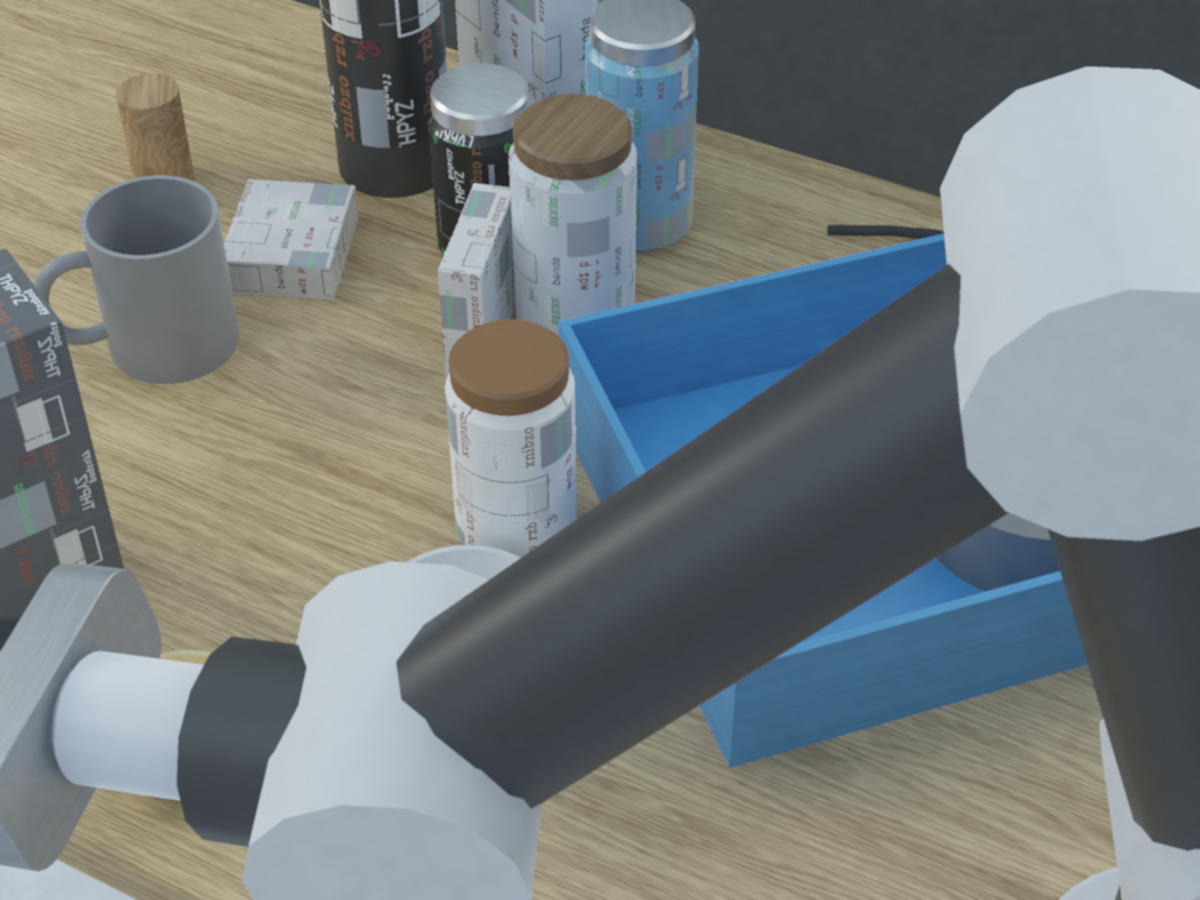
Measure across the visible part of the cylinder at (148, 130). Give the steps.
Physical span ≈ 3.9 cm
Endpoints: (124, 135), (185, 125)
Span in the image = √((185 − 124)² + (135 − 125)²) = 62 px
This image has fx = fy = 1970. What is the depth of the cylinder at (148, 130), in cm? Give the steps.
Depth = focal length × physical span / span in the image = 1970 × 3.9 / 62 = 123.9 cm
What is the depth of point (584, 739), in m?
0.631
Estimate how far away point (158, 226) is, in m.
1.167
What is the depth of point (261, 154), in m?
1.319
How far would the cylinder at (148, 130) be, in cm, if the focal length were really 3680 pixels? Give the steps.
Depth = focal length × physical span / span in the image = 3680 × 3.9 / 62 = 231.5 cm
